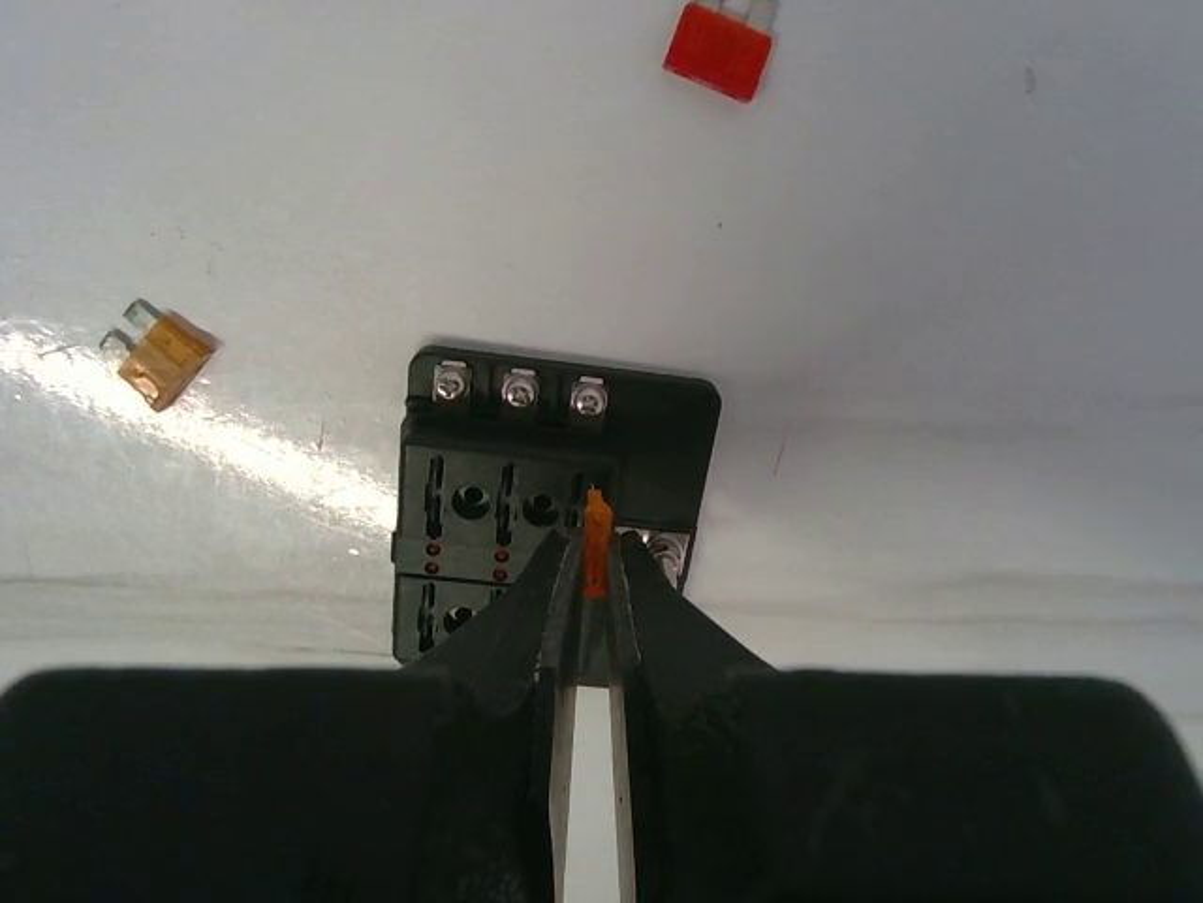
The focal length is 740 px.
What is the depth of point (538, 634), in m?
0.091
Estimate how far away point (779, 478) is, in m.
0.180
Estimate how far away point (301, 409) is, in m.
0.170
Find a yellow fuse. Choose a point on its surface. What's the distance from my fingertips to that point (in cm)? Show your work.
Where the fingertips would meet: pixel (578, 545), depth ≈ 14.9 cm
Yellow fuse: pixel (173, 348), depth ≈ 16.1 cm
Forward = object depth - fingertip depth = 16.1 - 14.9 = 1.2 cm
Right of the fingertips ≈ -8.9 cm
Down from the fingertips ≈ -4.1 cm
Total distance = sqrt(forward^2 + right^2 + down^2) = sqrt(1.2^2 + (-8.9)^2 + (-4.1)^2) = 9.9 cm
